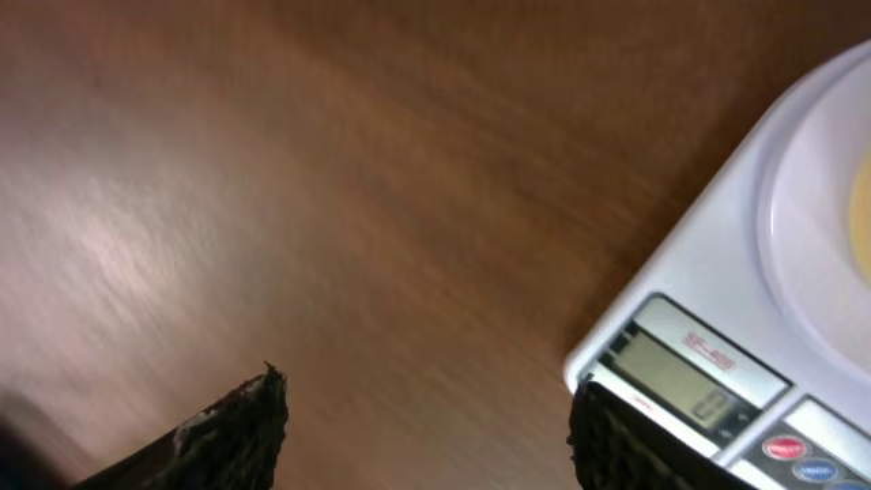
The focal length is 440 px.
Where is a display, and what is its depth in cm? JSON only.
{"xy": [697, 396], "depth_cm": 19.2}
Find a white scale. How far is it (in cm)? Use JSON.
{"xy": [727, 345], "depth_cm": 18.6}
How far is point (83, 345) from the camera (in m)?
0.265
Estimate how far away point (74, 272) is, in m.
0.264
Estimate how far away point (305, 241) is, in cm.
23.8
